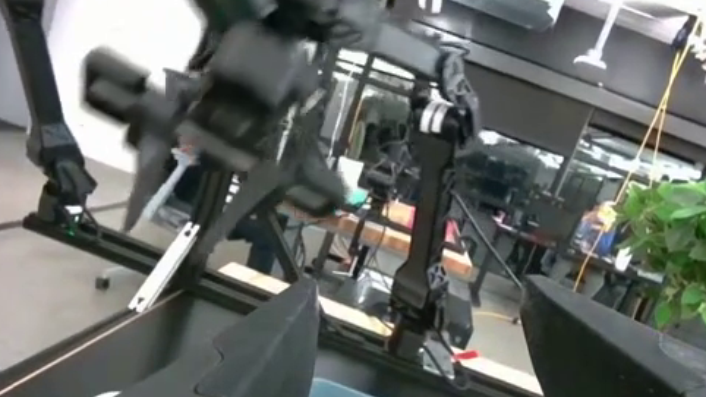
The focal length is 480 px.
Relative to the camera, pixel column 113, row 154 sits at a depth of 399.9 cm.
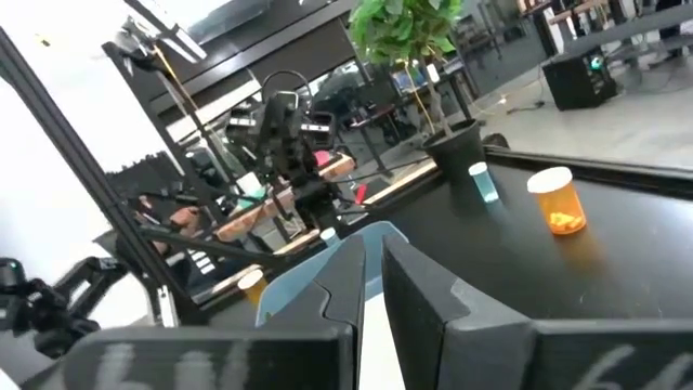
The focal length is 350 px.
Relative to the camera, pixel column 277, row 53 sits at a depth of 433.6 cm.
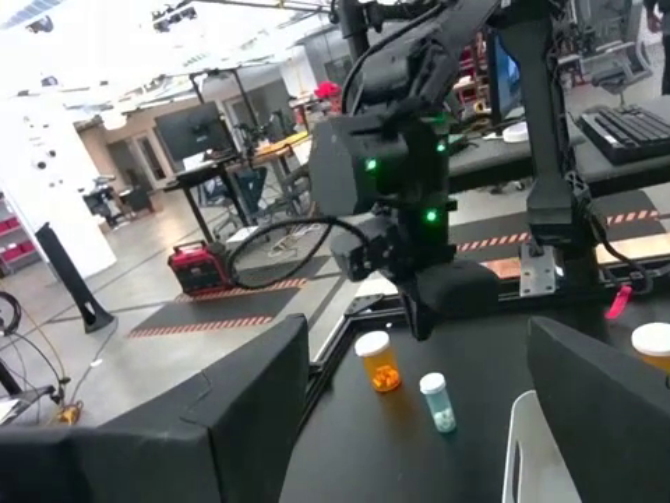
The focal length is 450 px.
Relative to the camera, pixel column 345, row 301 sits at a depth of 286.2 cm.
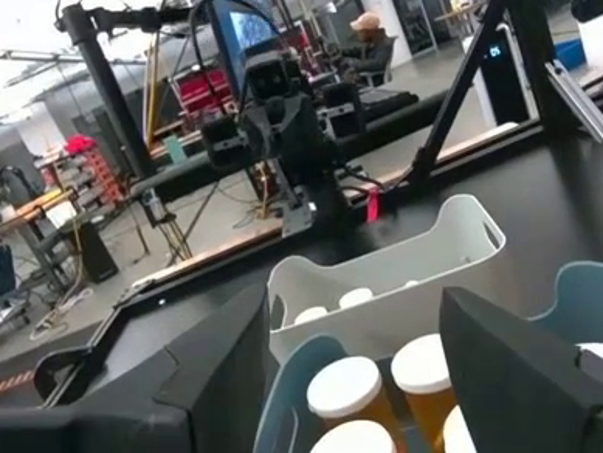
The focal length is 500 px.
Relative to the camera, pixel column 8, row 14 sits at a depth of 340.8 cm.
